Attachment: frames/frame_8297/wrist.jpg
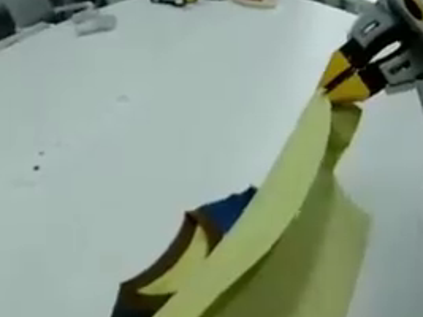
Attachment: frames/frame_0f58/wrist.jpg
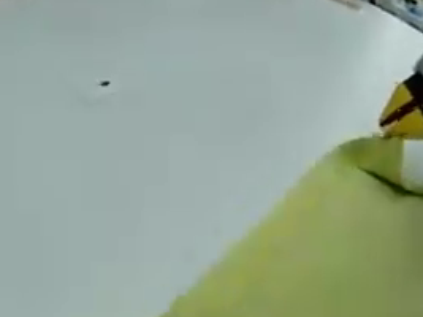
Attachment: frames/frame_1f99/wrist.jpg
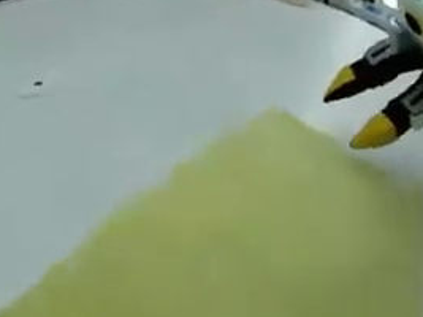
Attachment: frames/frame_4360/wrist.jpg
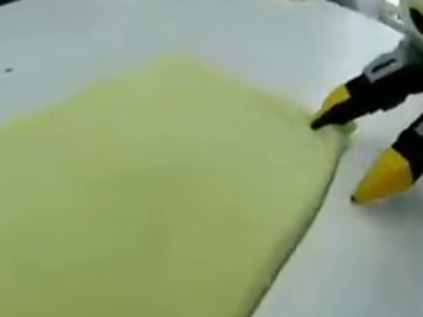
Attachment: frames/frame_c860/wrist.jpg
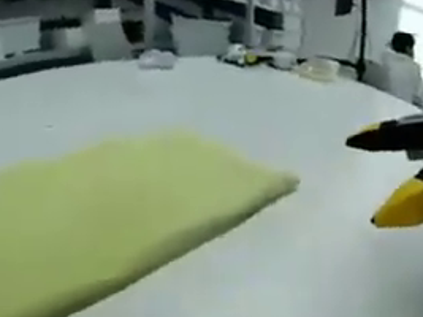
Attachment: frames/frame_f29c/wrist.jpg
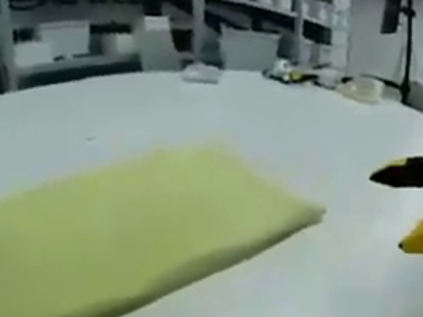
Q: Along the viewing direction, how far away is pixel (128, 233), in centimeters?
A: 30 cm.
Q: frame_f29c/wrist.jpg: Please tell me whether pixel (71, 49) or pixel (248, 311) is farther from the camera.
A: Pixel (71, 49).
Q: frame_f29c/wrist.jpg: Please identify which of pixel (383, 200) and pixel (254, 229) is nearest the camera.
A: Pixel (254, 229).
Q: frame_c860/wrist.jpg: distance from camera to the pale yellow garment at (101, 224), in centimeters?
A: 27 cm.
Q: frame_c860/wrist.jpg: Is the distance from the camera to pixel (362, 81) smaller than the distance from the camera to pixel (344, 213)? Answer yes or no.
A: No.
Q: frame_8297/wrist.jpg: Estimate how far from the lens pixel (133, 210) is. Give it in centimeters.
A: 39 cm.
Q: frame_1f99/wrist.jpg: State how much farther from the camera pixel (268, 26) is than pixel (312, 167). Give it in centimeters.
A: 47 cm.
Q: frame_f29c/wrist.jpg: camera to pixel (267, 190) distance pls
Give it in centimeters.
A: 43 cm.
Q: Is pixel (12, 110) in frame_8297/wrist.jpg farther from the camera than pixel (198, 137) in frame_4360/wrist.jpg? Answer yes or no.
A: Yes.
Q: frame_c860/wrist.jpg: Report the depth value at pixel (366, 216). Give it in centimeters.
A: 37 cm.
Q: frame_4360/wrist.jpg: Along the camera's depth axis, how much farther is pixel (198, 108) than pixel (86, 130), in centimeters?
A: 5 cm.
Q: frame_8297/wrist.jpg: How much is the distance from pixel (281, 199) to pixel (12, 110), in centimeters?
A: 57 cm.
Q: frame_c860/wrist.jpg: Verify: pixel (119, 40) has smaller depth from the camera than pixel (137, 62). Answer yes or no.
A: No.
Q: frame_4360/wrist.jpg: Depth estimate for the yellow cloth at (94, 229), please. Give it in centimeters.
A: 16 cm.
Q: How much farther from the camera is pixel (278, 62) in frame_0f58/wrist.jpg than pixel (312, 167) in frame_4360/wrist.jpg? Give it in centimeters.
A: 23 cm.
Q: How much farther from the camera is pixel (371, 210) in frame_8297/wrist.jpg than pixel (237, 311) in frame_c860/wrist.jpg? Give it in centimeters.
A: 24 cm.
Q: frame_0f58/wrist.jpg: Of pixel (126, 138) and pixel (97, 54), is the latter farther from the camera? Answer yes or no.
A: Yes.
